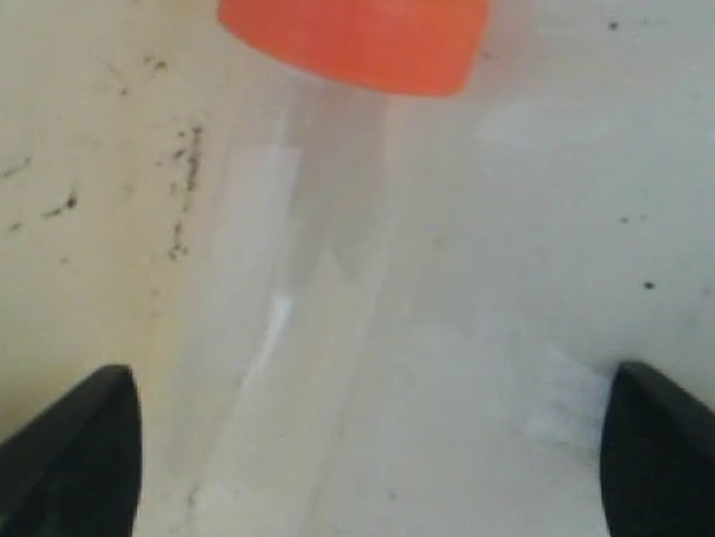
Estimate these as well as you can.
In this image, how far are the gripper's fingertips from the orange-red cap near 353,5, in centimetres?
6.0 cm
